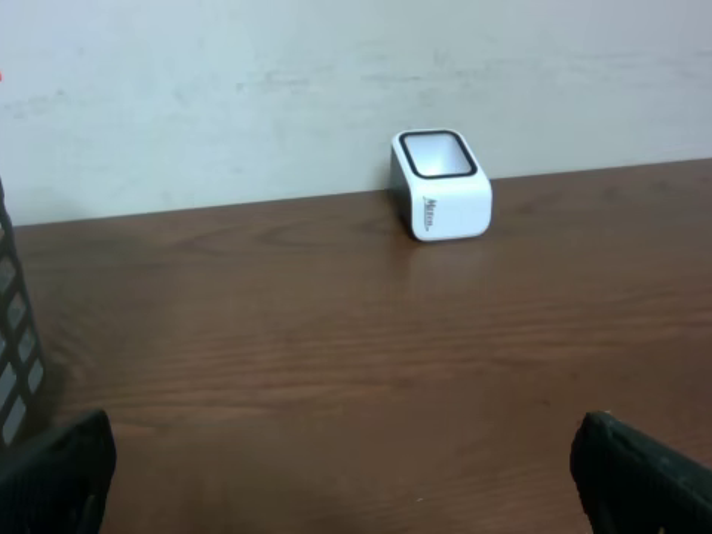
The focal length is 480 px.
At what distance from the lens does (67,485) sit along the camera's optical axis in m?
0.08

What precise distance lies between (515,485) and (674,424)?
0.12m

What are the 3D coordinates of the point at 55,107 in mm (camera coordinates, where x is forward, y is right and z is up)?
(506, -325, 172)

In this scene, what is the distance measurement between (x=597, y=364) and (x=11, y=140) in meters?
0.61

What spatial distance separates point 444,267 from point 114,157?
1.286ft

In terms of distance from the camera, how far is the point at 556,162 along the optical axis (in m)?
0.68

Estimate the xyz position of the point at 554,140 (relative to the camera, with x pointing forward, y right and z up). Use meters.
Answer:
(0.665, 0.270, 0.173)

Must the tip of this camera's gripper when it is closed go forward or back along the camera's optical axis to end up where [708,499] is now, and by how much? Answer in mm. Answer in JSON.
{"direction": "back", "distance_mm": 32}

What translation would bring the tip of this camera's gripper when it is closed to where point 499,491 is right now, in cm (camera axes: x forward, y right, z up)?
(17.1, 8.3, -9.0)

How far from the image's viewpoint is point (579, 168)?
0.70m

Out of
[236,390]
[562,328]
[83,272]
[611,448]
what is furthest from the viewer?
[83,272]

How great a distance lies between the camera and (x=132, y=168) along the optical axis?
0.56 meters

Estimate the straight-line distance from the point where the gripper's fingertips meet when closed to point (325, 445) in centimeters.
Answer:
21.0

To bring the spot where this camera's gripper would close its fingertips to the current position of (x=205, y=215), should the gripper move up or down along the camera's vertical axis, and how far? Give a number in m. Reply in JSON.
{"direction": "up", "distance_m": 0.095}

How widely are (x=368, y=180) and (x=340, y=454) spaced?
0.41 meters

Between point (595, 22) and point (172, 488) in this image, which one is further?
point (595, 22)

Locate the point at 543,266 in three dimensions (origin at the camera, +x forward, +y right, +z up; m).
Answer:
(0.473, 0.182, 0.001)

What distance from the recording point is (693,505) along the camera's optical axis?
6.5cm

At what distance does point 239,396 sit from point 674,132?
716 mm

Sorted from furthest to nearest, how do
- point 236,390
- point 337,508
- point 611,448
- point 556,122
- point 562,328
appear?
point 556,122 → point 562,328 → point 236,390 → point 337,508 → point 611,448

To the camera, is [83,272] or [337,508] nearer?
[337,508]

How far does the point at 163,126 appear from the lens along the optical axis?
0.54 meters

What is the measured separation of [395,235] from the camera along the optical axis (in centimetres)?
52.6

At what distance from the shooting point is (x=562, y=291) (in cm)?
43.7

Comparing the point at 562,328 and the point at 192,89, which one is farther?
the point at 192,89

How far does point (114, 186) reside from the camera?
22.06 inches

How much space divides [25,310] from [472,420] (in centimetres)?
27.6
